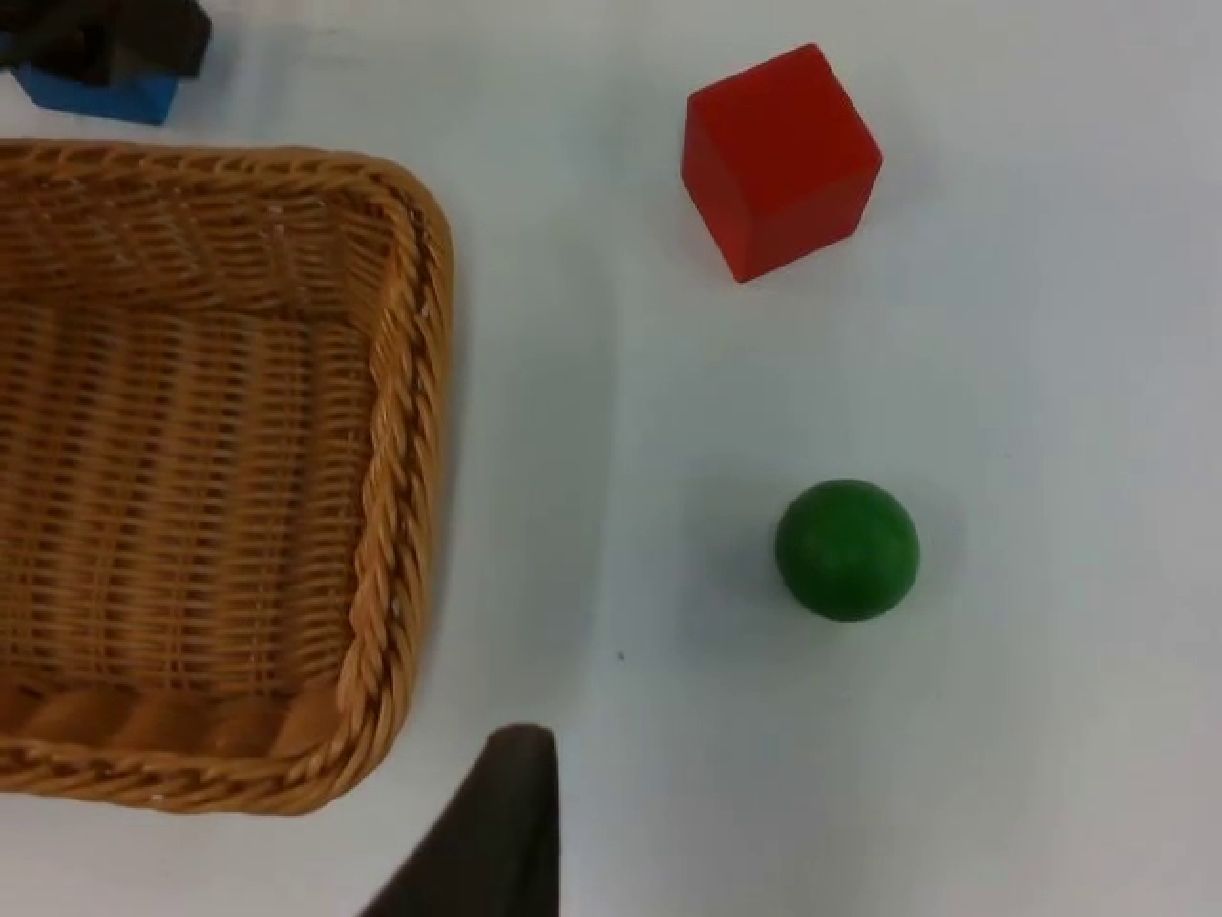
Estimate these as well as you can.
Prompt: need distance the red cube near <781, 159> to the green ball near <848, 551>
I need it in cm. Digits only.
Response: 13.0

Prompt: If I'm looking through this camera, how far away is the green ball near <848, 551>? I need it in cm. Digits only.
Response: 34.5

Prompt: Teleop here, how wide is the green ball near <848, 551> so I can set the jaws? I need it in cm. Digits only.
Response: 4.3

